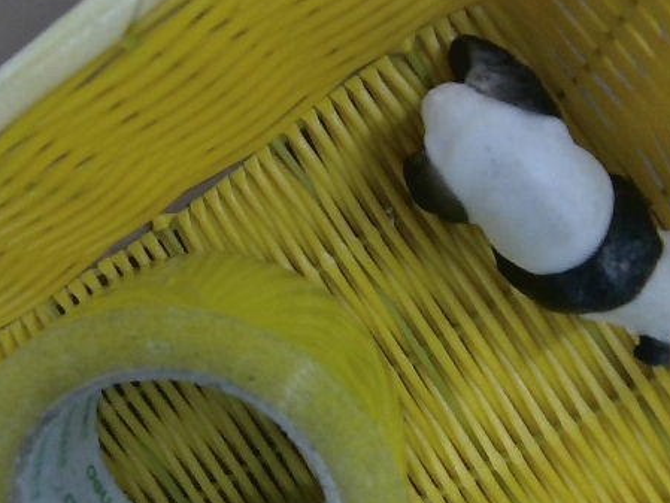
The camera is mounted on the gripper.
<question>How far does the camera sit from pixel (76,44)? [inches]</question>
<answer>4.5 in</answer>
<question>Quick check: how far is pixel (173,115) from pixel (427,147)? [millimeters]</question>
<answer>55 mm</answer>
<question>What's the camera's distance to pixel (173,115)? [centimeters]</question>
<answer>14.5 cm</answer>
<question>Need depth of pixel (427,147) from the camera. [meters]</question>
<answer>0.148 m</answer>
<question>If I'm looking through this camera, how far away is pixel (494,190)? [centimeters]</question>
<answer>13.5 cm</answer>
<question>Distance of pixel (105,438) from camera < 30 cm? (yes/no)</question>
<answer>yes</answer>
